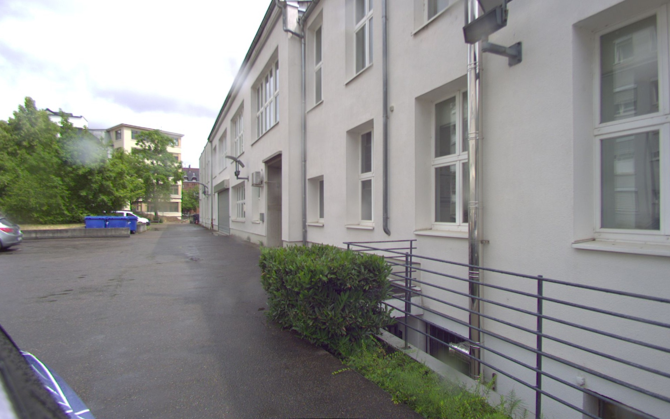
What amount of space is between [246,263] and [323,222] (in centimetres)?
267

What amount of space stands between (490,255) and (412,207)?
1906mm

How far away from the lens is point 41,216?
25653 mm

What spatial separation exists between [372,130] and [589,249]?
557 centimetres

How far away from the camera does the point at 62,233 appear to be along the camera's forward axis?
19.3m

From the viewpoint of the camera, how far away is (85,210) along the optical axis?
28.9 metres

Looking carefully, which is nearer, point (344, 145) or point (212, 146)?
point (344, 145)

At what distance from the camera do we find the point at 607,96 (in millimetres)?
4031

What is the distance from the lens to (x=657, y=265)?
3.21 m

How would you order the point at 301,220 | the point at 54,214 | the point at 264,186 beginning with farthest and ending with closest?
the point at 54,214, the point at 264,186, the point at 301,220

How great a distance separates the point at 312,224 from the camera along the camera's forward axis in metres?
11.0

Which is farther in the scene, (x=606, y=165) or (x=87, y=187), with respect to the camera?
(x=87, y=187)

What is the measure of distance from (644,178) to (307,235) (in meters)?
8.73

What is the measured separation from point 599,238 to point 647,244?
0.49 meters

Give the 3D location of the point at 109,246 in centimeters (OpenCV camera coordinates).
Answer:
(-1050, 177, 1657)

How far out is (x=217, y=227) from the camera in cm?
3018

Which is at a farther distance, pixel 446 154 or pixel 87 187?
pixel 87 187

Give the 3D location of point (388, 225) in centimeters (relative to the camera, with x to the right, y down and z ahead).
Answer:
(121, 33, 712)

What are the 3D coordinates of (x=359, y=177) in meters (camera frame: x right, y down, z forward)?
(0.79, -0.77, 9.06)

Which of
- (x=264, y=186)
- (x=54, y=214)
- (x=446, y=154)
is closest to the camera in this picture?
(x=446, y=154)

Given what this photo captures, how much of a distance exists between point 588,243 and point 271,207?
11822 mm

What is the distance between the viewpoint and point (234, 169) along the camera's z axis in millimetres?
21437

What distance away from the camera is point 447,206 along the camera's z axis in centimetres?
719
